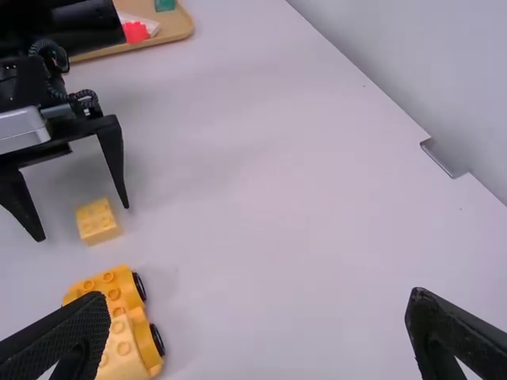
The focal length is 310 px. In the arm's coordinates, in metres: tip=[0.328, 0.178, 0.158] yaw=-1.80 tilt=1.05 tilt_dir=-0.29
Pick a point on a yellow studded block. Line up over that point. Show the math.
Yellow studded block: at (97, 226)
Going straight down, the gripper lands at: (232, 367)
Gap right in the image ≈ -0.131 m
Gap up in the image ≈ 0.113 m
Image right, in the arm's axes = (cos(yaw), sin(yaw)) = (cos(-1.80), sin(-1.80)) = (-0.227, -0.974)
Image up, in the arm's axes = (-sin(yaw), cos(yaw)) = (0.974, -0.227)
Move = gap right * image right + gap up * image up = -0.131 * (-0.227, -0.974) + 0.113 * (0.974, -0.227) = (0.140, 0.102) m
Target = tip + move = (0.328, 0.178) + (0.140, 0.102) = (0.468, 0.280) m
Length of the move = sqrt(0.140^2 + 0.102^2) = 0.173 m
Lined up to begin with (within 0.02 m)? 0.173 >= 0.02, so no
